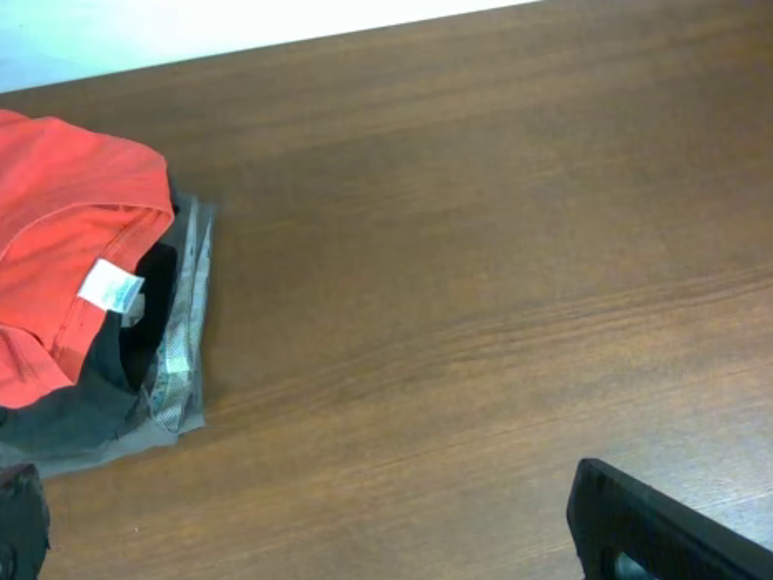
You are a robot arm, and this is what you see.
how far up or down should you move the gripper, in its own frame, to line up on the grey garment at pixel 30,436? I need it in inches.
7.3 inches down
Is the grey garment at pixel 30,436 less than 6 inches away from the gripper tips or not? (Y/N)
N
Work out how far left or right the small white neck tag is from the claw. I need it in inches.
5.8 inches left
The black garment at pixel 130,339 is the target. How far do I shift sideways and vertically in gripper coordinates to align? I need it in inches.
6.1 inches left, then 6.3 inches down
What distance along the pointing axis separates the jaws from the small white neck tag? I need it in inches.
11.2 inches
